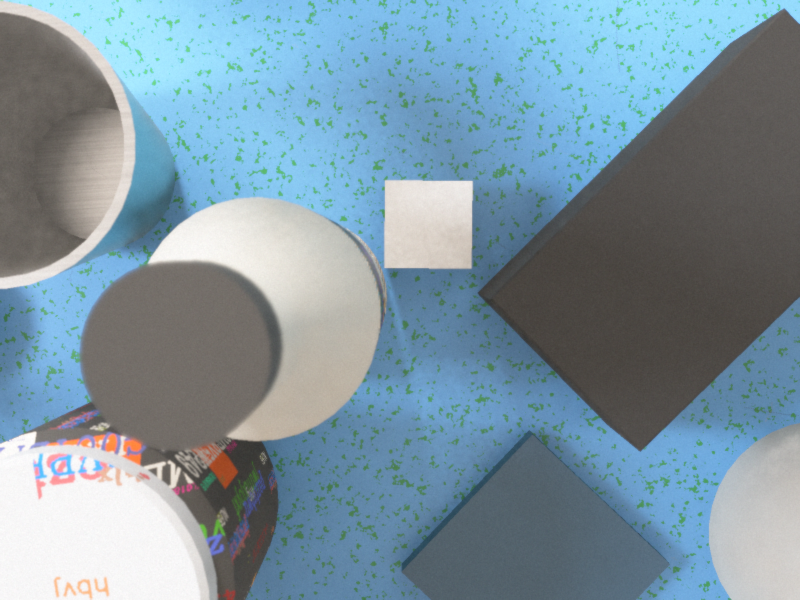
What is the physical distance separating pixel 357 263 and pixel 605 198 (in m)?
0.117

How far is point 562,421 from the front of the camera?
1.303ft

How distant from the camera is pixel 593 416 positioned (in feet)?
1.303

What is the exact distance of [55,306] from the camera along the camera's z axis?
39.6 centimetres

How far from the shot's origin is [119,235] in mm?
319

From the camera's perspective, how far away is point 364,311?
0.249m

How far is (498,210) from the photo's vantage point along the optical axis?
0.394 m

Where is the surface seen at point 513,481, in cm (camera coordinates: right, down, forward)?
(4.2, 6.7, 38.8)

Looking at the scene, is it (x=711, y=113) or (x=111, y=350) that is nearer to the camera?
(x=111, y=350)

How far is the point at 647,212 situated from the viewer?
338 mm

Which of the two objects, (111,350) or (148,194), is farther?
(148,194)

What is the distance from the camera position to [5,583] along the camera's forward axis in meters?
0.270

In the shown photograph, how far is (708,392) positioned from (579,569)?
0.082 meters

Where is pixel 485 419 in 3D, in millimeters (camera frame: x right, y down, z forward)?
(32, 45, 397)

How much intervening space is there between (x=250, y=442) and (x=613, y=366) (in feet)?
0.429

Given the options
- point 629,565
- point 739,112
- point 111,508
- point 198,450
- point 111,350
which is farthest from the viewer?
point 629,565

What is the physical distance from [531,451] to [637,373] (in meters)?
0.064
